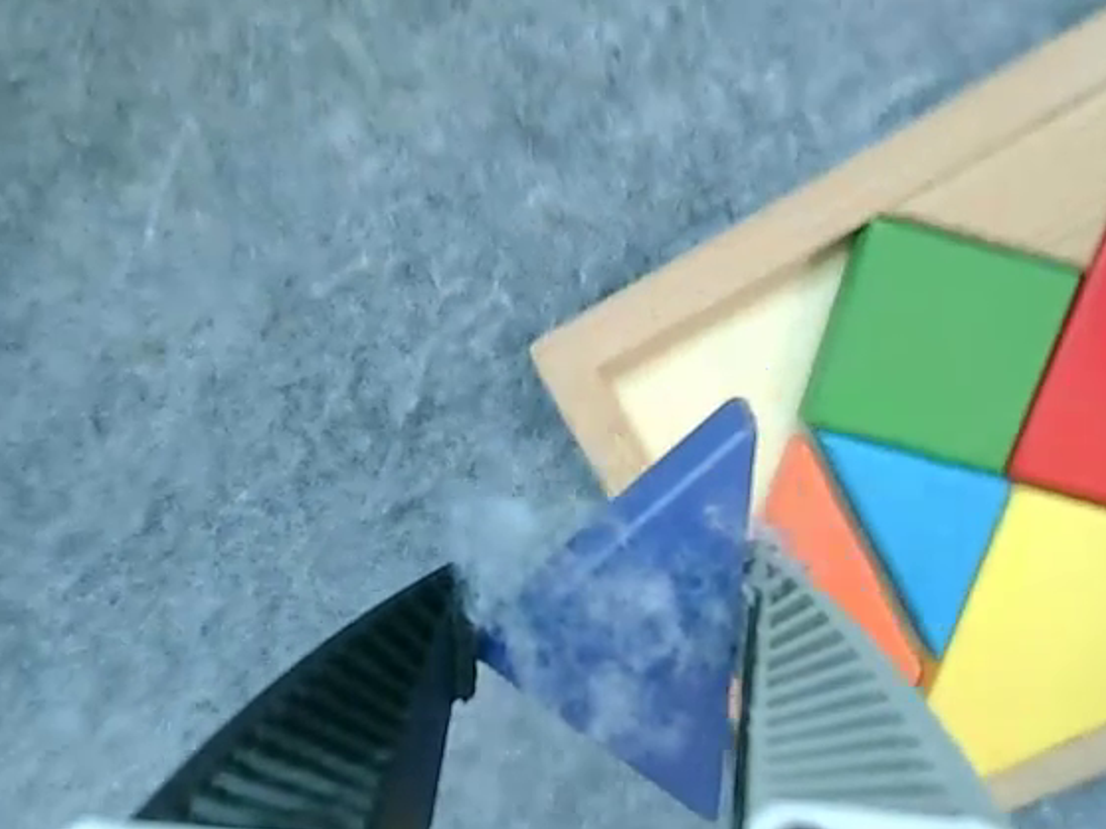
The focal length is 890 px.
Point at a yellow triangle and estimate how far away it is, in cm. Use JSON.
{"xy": [1065, 640], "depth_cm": 16.2}
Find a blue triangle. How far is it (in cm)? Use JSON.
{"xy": [604, 616], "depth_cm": 11.7}
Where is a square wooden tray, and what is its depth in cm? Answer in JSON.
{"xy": [1021, 161], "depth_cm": 14.4}
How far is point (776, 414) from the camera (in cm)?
16.3
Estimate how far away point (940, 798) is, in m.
0.081
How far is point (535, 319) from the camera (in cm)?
16.5
